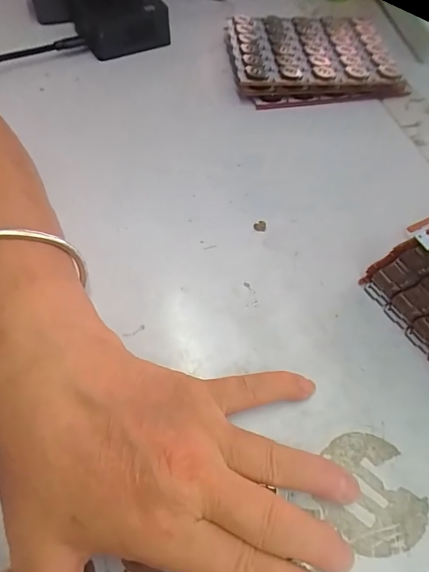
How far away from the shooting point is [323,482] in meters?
0.168

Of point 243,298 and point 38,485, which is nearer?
point 38,485

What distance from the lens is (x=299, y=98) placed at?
0.320 metres

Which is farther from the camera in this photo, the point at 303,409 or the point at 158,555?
the point at 303,409

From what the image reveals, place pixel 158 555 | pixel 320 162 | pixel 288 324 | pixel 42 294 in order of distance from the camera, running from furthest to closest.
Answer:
pixel 320 162 > pixel 288 324 > pixel 42 294 > pixel 158 555

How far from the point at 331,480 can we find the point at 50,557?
12.0cm

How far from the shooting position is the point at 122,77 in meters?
0.353

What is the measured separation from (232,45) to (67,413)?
1.123 ft

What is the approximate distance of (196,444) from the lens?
150 millimetres

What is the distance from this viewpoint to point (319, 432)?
0.192 meters

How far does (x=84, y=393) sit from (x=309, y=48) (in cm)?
35.4

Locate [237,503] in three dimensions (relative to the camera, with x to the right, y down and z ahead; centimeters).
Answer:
(0.9, 8.8, 14.7)

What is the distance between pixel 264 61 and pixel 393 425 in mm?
309

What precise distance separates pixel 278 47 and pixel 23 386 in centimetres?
35.1

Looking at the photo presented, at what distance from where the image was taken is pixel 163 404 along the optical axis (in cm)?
15.7

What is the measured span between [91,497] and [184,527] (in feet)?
0.118

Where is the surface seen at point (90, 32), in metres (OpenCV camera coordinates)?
(-0.114, -0.232, 0.333)

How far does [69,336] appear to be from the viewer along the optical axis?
6.13 inches

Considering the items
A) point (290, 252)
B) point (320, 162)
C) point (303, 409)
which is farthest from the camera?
point (320, 162)

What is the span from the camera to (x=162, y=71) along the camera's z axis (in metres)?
0.369

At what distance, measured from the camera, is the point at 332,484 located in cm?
16.8

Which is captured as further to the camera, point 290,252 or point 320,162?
point 320,162

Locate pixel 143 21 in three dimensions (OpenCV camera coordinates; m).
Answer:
(-0.066, -0.244, 0.336)
